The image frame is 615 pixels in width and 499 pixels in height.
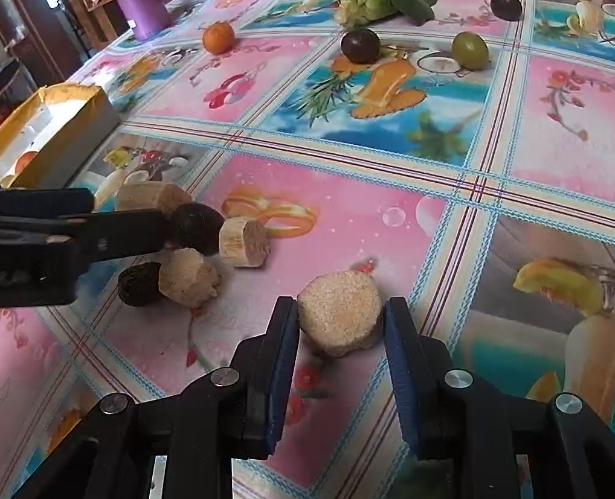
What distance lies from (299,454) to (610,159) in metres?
0.19

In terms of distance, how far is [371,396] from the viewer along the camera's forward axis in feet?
0.38

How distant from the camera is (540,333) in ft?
0.35

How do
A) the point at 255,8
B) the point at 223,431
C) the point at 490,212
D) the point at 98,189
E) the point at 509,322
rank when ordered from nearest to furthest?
the point at 223,431, the point at 509,322, the point at 490,212, the point at 98,189, the point at 255,8

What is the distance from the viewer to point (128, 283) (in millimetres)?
154

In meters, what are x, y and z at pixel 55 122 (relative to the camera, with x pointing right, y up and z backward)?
(-0.303, 0.140, -0.347)

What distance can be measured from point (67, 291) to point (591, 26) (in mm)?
372

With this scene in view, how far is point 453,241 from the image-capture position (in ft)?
0.45

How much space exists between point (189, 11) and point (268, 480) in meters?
0.59

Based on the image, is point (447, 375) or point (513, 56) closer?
point (447, 375)

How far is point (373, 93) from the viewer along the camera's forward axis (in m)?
0.21

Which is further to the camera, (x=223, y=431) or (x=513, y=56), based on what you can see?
(x=513, y=56)

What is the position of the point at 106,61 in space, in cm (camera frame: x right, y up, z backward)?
(-31.2, 27.2, -45.0)

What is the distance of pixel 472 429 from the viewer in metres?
0.06

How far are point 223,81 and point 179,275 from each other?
191 millimetres

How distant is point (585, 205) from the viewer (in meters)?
0.13

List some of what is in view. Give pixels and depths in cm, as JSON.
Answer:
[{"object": "round beige fruit slice", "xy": [338, 314], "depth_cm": 11.6}]

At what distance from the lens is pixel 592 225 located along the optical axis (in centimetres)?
12.0
